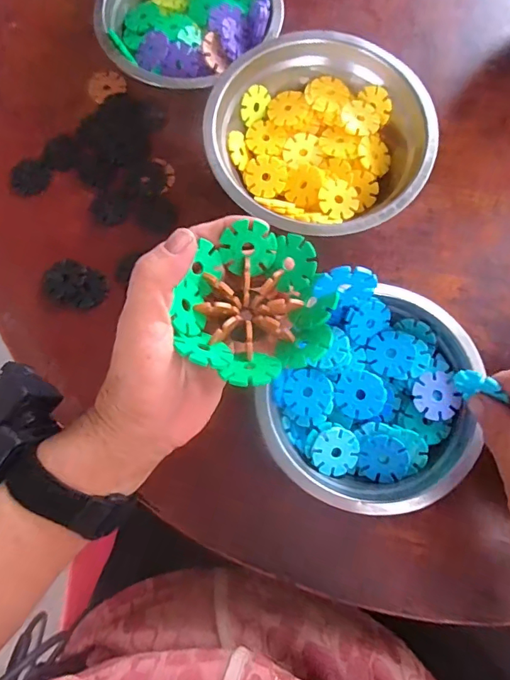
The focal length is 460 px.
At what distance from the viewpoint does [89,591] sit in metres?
0.412

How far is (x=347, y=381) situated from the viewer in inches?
12.21

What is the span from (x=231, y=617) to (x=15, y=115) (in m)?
0.410

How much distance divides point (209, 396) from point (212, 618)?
0.165m

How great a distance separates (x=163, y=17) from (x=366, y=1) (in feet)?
0.581

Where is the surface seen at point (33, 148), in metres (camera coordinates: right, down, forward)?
(-0.179, -0.154, 0.367)

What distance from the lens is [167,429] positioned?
9.42 inches

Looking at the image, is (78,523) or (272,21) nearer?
(78,523)

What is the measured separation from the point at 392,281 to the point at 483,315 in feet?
0.234

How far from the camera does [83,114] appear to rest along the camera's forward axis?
1.245ft

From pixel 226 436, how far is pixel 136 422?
0.355 feet

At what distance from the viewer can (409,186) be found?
328 mm

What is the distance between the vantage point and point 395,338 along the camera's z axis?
1.047ft

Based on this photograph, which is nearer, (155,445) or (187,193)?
(155,445)

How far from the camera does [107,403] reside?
23.1 cm

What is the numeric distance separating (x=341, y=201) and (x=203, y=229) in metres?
0.138

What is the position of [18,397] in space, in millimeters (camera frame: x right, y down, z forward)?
(-123, 30, 236)

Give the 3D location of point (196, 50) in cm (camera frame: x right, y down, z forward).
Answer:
(-4.6, -22.6, 35.8)

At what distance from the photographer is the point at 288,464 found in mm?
291

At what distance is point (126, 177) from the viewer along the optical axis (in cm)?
37.2

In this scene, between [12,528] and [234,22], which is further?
[234,22]
